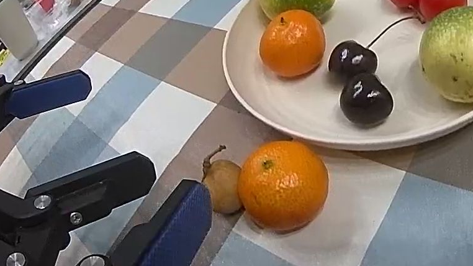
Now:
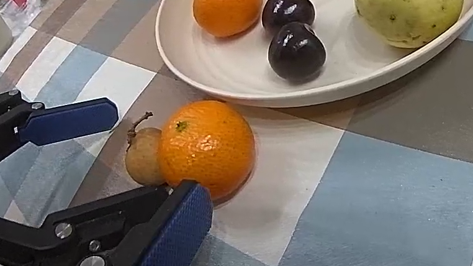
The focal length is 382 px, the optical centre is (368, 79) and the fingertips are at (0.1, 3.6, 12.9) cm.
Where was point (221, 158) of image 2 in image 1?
[305, 194]
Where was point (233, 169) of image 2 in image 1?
[314, 204]
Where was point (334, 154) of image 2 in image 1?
[397, 192]
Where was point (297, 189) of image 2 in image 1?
[364, 221]
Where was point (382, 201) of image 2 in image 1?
[438, 233]
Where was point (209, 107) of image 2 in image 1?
[292, 148]
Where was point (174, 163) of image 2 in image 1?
[261, 197]
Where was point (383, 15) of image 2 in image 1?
[446, 75]
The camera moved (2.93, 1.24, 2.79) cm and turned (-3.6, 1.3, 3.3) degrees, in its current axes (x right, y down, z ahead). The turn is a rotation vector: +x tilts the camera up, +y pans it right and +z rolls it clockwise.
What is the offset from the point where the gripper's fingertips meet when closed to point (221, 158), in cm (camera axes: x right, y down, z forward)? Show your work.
In image 1: (305, 194)
Lens distortion: too large to triangulate
Estimated depth ≈ 14.7 cm
Right of the camera ≈ -6.1 cm
Down from the camera ≈ 3.2 cm
From the fingertips = (right, down, depth) − fingertips = (-6.1, 3.2, 14.7) − (0.1, 3.6, 12.9) = (-6.2, -0.4, 1.8) cm
Would closing now pinch that exact spot? no
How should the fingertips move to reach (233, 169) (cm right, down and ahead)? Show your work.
In image 1: (314, 204)
Lens distortion: too large to triangulate
Estimated depth ≈ 15.1 cm
Right of the camera ≈ -5.7 cm
Down from the camera ≈ 3.8 cm
From the fingertips = (right, down, depth) − fingertips = (-5.7, 3.8, 15.1) − (0.1, 3.6, 12.9) = (-5.8, 0.2, 2.2) cm
Would closing now pinch that exact spot? no
